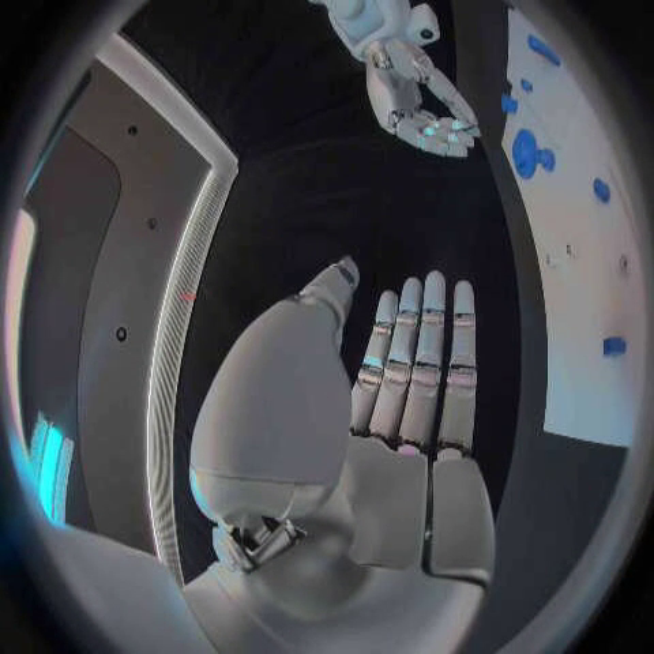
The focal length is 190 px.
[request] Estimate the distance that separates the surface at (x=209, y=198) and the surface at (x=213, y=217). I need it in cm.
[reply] Around 14.7 centimetres, point to point.
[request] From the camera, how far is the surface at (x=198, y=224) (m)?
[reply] It's 1.097 metres away.
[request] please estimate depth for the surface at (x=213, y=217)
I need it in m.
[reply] Estimated at 1.160 metres.
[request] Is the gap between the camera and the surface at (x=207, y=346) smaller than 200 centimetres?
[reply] Yes.
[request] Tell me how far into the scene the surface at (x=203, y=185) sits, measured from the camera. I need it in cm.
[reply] The surface at (x=203, y=185) sits about 110.6 centimetres away.
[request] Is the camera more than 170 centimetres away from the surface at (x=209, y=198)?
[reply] No.
